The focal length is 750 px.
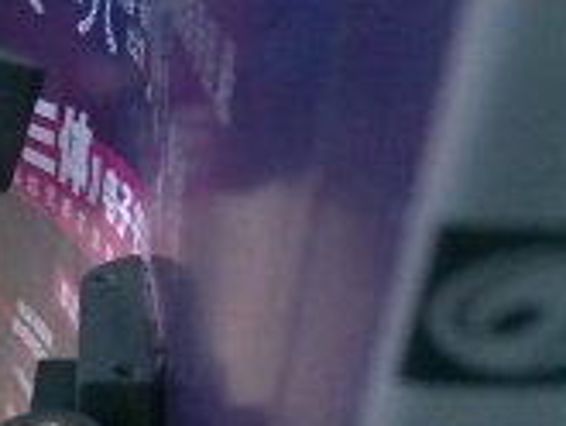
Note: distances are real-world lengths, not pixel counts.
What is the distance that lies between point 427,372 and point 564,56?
0.02 meters

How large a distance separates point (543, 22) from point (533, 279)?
0.48 inches

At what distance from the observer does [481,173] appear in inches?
1.46

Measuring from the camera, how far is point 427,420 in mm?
42

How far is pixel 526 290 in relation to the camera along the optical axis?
0.130ft

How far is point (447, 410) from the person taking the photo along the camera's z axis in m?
0.04

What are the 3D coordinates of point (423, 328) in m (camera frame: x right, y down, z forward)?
(0.007, 0.006, 0.040)

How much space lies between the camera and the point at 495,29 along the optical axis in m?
0.04

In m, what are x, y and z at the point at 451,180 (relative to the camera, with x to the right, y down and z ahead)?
(0.007, -0.001, 0.037)

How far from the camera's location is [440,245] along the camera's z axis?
0.04 metres

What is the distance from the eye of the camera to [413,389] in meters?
0.04

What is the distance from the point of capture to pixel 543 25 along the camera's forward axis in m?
0.04

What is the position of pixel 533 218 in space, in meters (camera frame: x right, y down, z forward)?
(0.011, 0.000, 0.038)

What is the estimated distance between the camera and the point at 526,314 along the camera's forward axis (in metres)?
0.04
